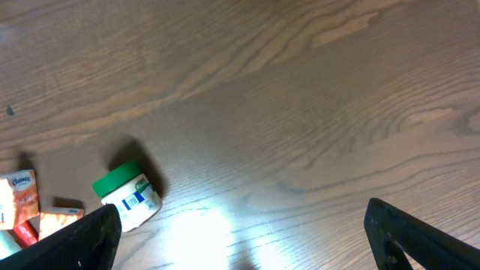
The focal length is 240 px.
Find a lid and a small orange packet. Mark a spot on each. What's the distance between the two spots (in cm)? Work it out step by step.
Lid: at (125, 172), depth ≈ 33.9 cm
Small orange packet: at (19, 197), depth ≈ 34.9 cm
Gap in the image plane ≈ 16.5 cm
Depth gap = 34.9 - 33.9 = 1.0 cm
Distance = sqrt(gap in the image plane^2 + depth gap^2) = sqrt(16.5^2 + 1.0^2) = 16.5 cm
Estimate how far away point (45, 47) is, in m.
0.372
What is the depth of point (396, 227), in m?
0.076
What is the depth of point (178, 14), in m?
0.375
